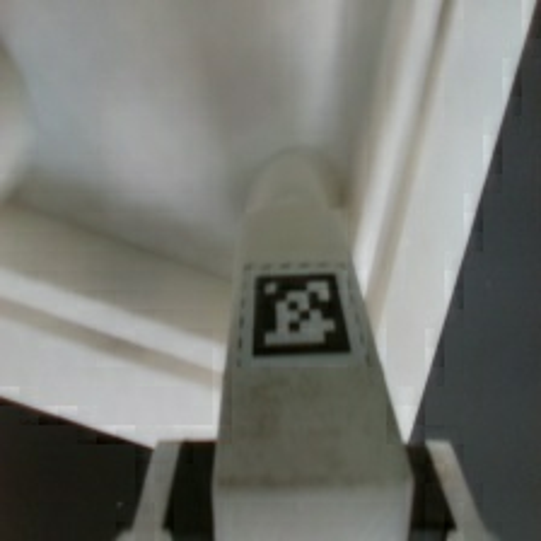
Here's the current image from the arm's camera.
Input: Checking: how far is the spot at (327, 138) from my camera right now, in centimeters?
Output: 14.1 centimeters.
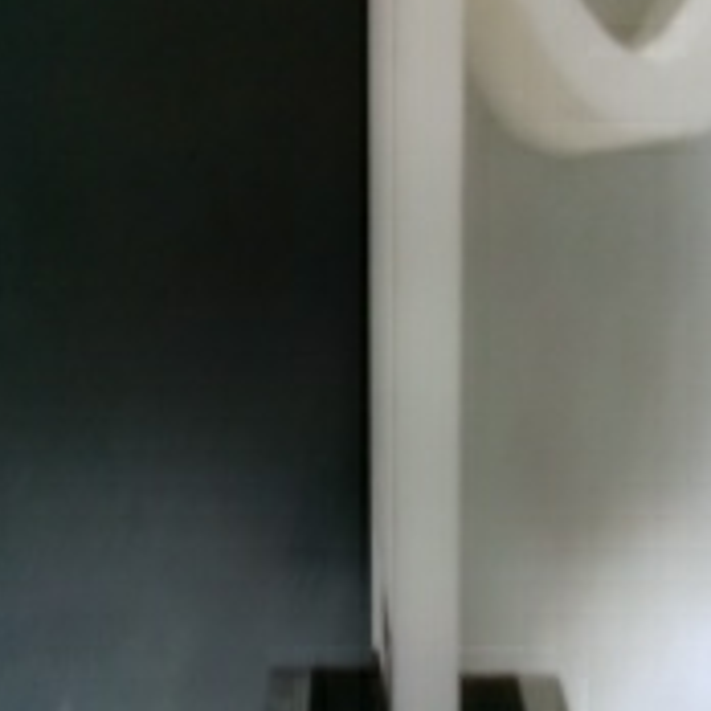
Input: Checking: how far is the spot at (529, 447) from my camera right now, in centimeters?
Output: 8.3 centimeters.
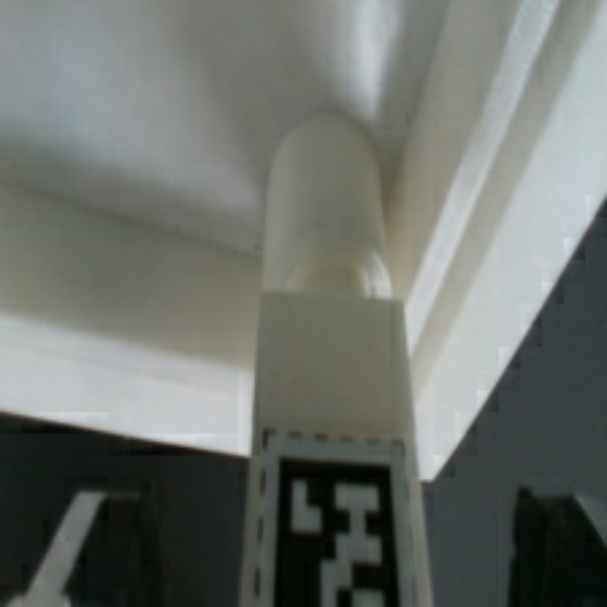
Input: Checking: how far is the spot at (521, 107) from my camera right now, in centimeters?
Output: 8.4 centimeters.
